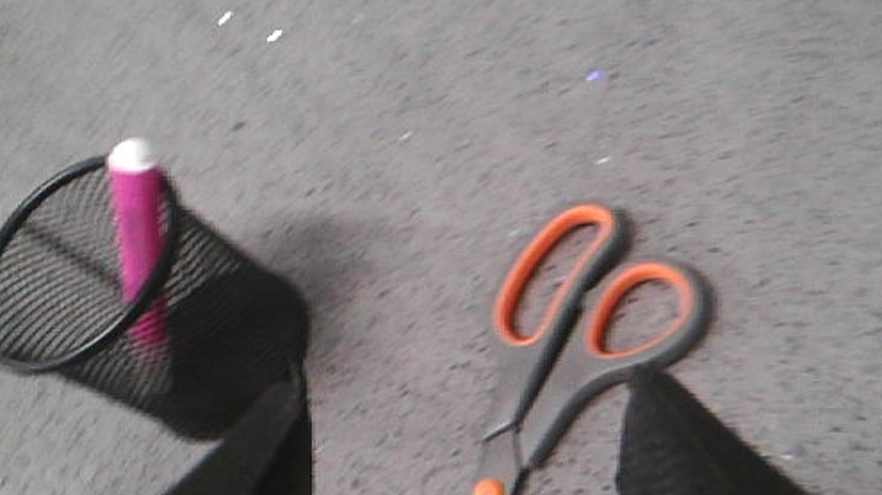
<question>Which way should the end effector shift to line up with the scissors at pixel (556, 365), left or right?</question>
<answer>right</answer>
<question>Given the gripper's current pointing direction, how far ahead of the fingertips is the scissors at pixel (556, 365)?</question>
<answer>about 17.9 cm</answer>
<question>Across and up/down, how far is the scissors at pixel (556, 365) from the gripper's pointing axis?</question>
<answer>right 3.2 cm, then down 9.7 cm</answer>
